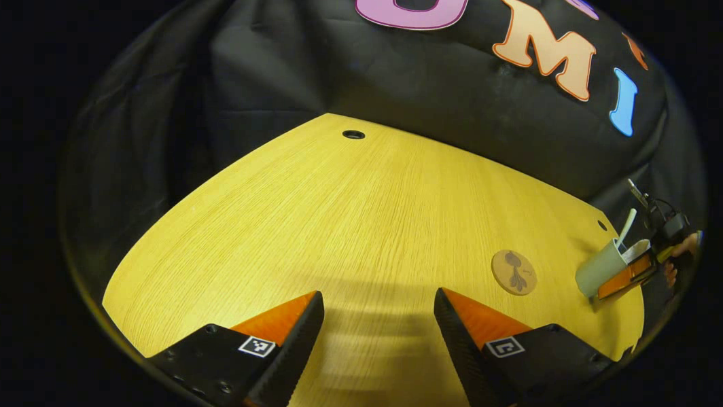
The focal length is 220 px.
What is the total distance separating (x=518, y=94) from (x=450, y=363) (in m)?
0.613

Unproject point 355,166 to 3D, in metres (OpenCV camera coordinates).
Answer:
(-0.012, -0.071, 0.366)

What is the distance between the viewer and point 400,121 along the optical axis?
0.530 m

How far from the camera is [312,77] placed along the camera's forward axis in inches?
18.82

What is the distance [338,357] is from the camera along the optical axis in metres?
0.130

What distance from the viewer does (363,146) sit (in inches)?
17.26

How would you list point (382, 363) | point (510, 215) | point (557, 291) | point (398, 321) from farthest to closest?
point (510, 215) → point (557, 291) → point (398, 321) → point (382, 363)

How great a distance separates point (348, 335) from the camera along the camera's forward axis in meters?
0.148

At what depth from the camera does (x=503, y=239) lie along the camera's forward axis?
0.895 feet

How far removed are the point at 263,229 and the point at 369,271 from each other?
0.127 metres

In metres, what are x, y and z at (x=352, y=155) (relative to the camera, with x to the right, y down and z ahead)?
(-0.018, -0.100, 0.396)

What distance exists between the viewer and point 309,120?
557 mm

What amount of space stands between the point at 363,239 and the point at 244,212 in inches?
5.88

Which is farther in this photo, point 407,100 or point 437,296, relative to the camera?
point 407,100

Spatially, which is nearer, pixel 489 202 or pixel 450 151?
pixel 489 202

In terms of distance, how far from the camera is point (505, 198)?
0.377 m

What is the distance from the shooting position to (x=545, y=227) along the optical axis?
0.318 metres

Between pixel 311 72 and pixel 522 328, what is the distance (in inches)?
25.70

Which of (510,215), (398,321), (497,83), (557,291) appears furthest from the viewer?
(497,83)

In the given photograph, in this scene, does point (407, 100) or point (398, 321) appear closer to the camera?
point (398, 321)

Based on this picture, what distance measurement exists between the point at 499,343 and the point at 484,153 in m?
0.582

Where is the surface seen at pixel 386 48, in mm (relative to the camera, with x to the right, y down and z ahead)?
(49, -428, 398)

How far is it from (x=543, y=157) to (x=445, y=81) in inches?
14.47
